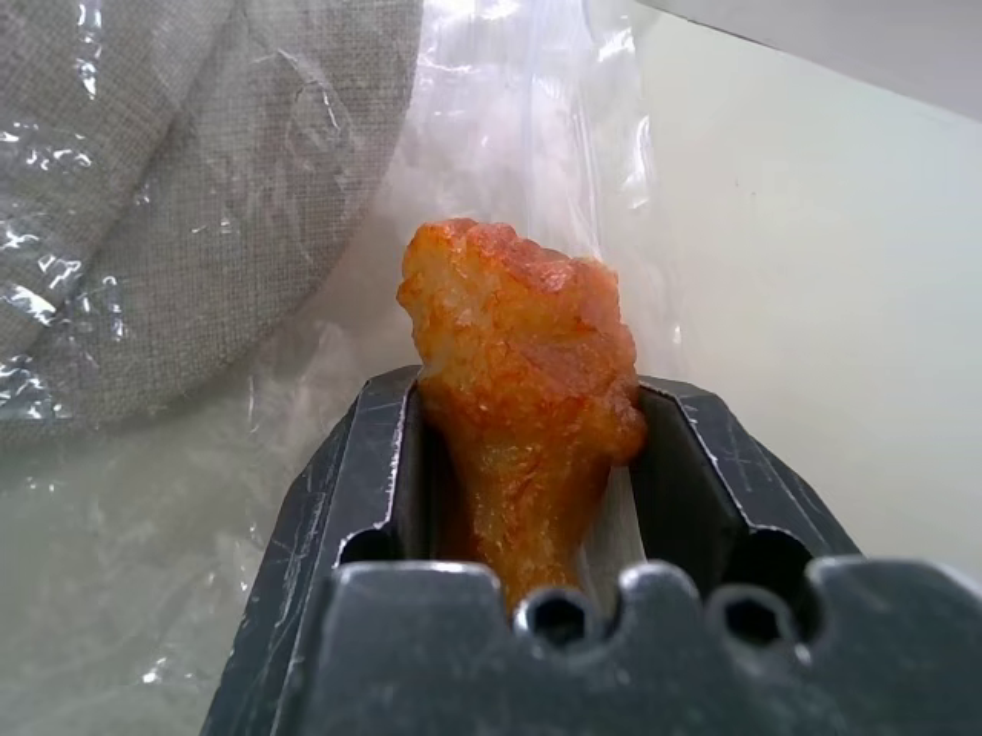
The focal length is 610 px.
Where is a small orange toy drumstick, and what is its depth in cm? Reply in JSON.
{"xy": [514, 336], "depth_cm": 8.2}
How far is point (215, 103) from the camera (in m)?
0.09
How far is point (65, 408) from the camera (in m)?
0.09
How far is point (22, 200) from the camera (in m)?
0.07
